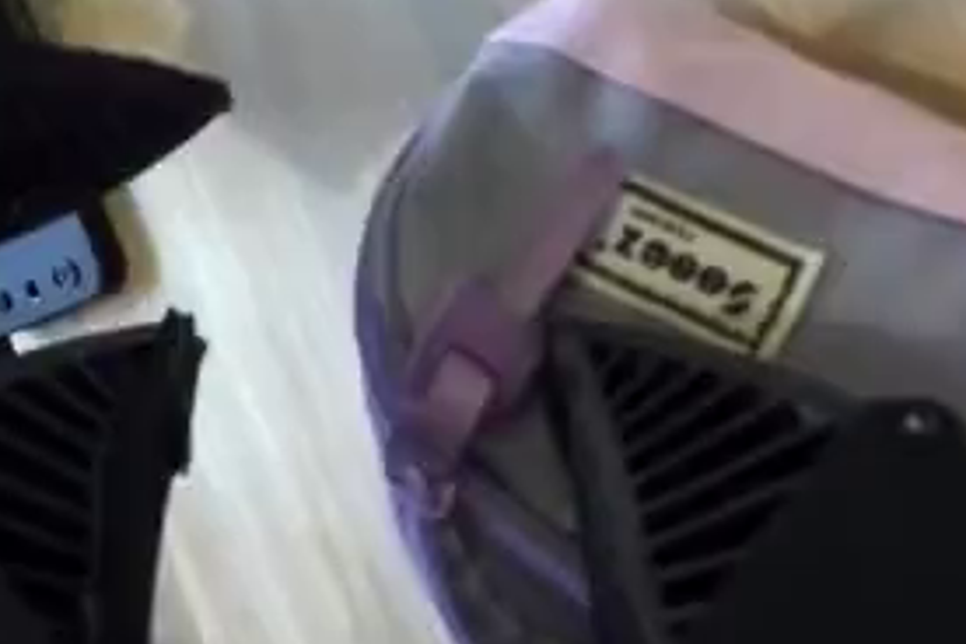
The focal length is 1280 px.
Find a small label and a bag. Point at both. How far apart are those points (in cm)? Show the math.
Small label: pixel (680, 260), depth ≈ 21.8 cm
Bag: pixel (649, 176), depth ≈ 22.1 cm
Gap across the image ≈ 1.5 cm
Depth gap = 22.1 - 21.8 = 0.3 cm
Total distance = √(gap across the image² + depth gap²) = √(1.5² + 0.3²) = 1.5 cm
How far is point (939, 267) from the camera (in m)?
0.21
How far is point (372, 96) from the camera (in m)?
0.31
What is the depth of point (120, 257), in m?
0.38
